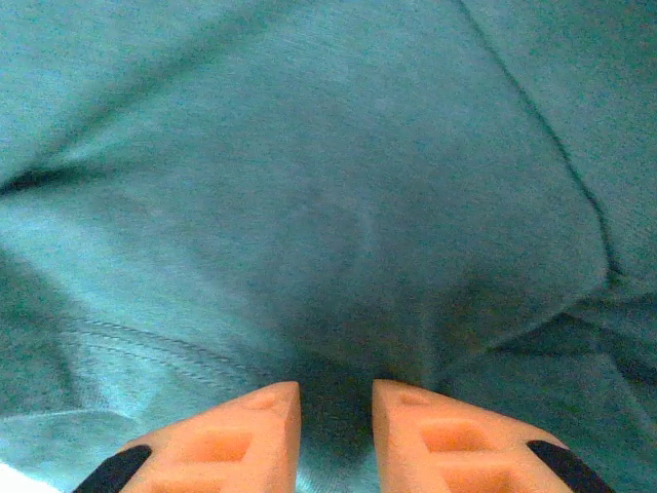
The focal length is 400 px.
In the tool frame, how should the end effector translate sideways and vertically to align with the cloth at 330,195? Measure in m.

left by 0.001, up by 0.045

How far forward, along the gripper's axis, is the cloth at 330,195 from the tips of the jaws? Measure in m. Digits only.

0.015

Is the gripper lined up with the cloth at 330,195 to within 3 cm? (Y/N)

N

